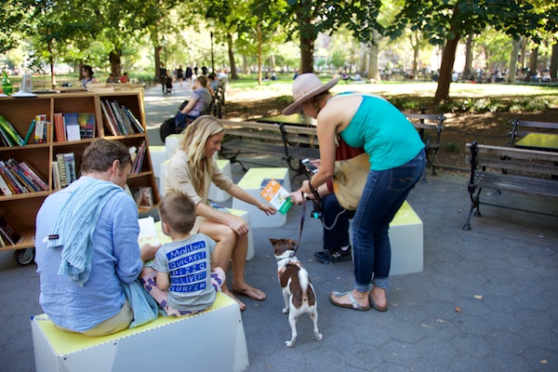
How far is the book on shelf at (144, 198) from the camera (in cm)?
564.1
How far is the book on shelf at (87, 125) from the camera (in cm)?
503.1
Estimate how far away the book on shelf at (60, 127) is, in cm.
478.9
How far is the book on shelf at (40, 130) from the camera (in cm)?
457.8
